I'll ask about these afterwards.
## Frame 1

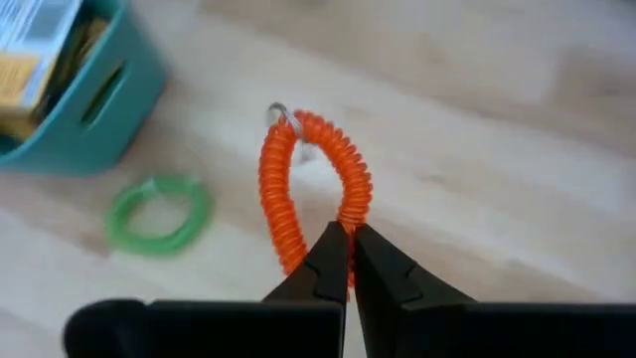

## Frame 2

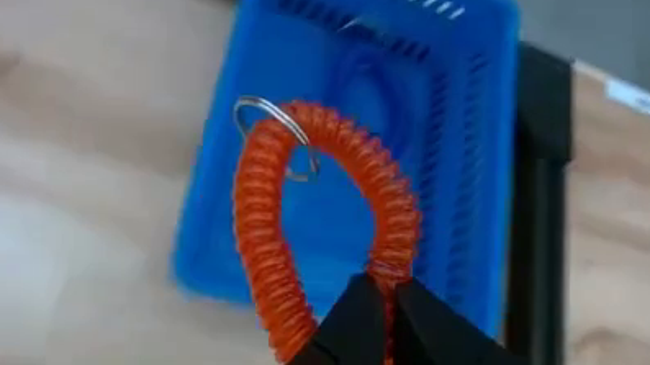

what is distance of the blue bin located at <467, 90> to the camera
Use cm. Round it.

Roughly 24 cm.

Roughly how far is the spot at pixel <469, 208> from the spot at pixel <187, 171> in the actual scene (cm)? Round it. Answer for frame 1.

It's about 16 cm.

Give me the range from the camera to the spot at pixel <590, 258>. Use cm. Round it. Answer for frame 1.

It's 17 cm away.

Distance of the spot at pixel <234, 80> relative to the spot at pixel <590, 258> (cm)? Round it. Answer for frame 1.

The distance is about 22 cm.

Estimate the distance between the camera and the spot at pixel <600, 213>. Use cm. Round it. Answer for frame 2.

Close to 30 cm.

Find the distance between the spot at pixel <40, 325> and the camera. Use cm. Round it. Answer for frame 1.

17 cm.

